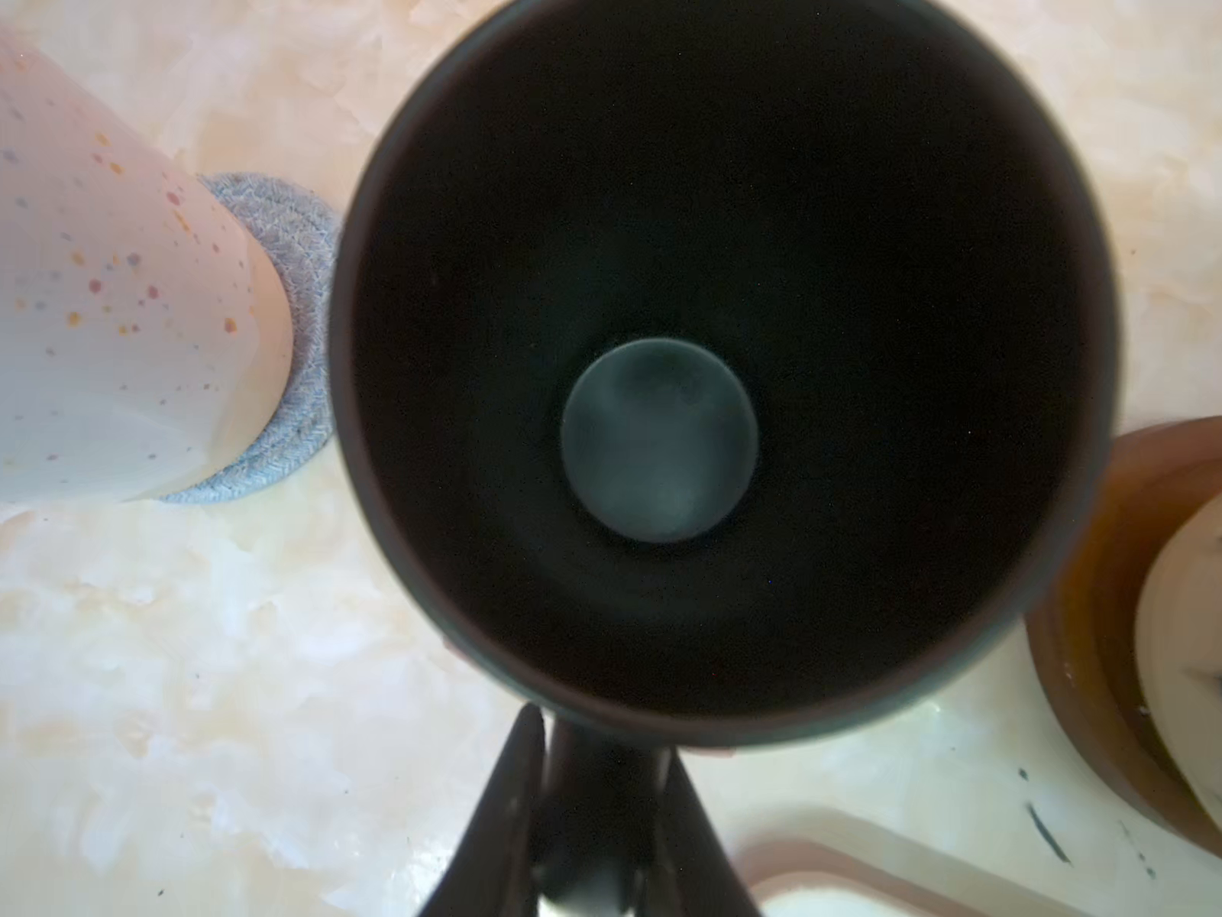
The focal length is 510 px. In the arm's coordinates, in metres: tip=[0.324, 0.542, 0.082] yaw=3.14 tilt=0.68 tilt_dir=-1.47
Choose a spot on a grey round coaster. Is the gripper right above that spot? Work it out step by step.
Grey round coaster: pixel (284, 215)
Where the gripper would land: (577, 732)
Error right in the picture ≈ -0.101 m
Error up in the picture ≈ 0.134 m
Picture right, in the arm's axes = (cos(yaw), sin(yaw)) = (cos(3.14), sin(3.14)) = (-1.000, 0.002)
Picture up, in the arm's axes = (-sin(yaw), cos(yaw)) = (-0.002, -1.000)
Move = error right × picture right + error up × picture up = -0.101 × (-1.000, 0.002) + 0.134 × (-0.002, -1.000) = (0.101, -0.134) m
Target = tip + move = (0.324, 0.542) + (0.101, -0.134) = (0.425, 0.408) m
Length of the move = √(0.101² + (-0.134)²) = 0.168 m
Lined up (within 0.02 m)? 0.168 ≥ 0.02, so no
